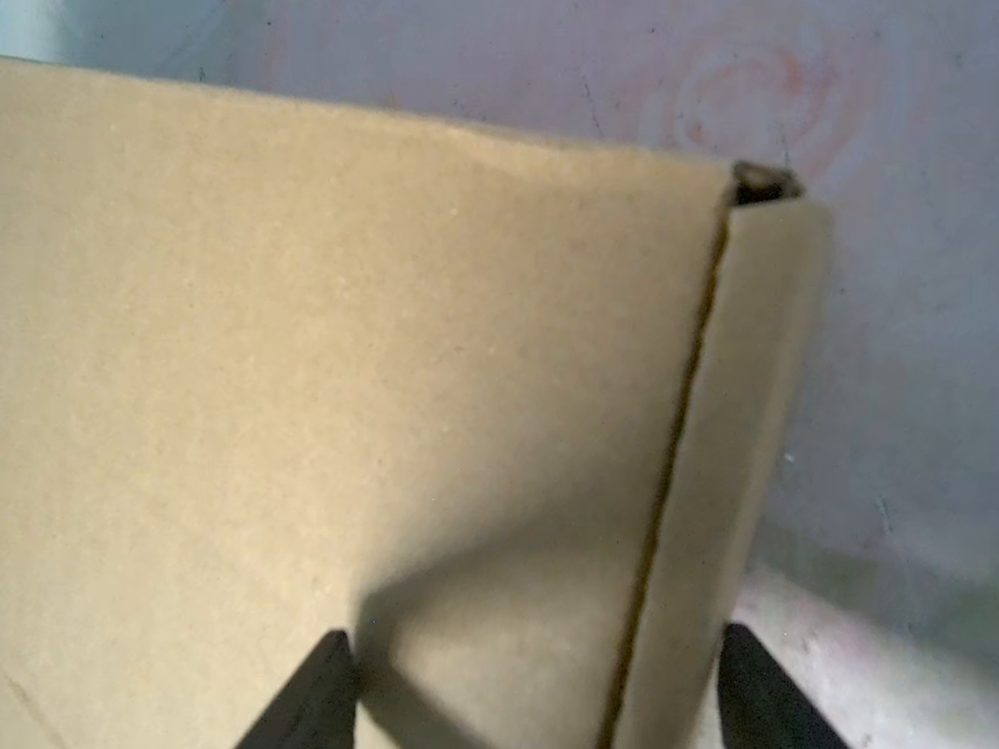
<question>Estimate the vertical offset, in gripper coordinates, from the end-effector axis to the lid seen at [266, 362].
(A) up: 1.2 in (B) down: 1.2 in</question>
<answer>(A)</answer>
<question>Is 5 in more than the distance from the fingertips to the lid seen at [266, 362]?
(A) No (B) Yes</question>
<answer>(B)</answer>
